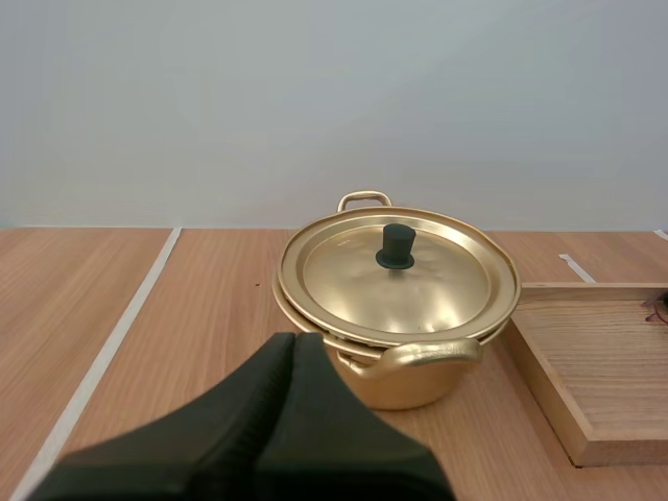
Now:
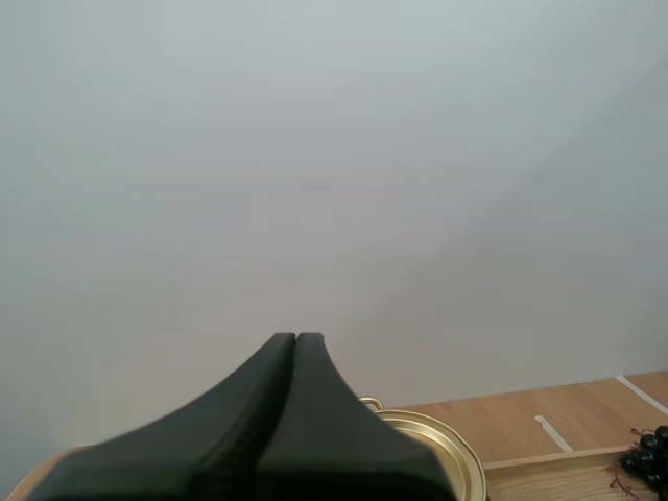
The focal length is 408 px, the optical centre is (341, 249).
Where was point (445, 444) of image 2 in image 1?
[466, 244]
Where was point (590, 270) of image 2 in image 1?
out of view
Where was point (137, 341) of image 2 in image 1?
[85, 97]
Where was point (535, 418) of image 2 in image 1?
[560, 255]
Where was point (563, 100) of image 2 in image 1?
out of view
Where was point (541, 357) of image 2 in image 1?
[578, 193]
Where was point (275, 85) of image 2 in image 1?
out of view
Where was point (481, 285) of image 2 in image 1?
[534, 84]
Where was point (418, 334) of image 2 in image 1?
[441, 140]
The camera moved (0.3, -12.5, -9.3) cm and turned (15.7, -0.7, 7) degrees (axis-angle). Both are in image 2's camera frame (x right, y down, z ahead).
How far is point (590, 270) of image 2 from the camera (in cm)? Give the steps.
Match in image 1: out of view, so can't triangulate
Depth ≈ 55.7 cm
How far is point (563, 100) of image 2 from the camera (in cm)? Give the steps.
Match in image 1: out of view, so can't triangulate
Depth ≈ 49.3 cm
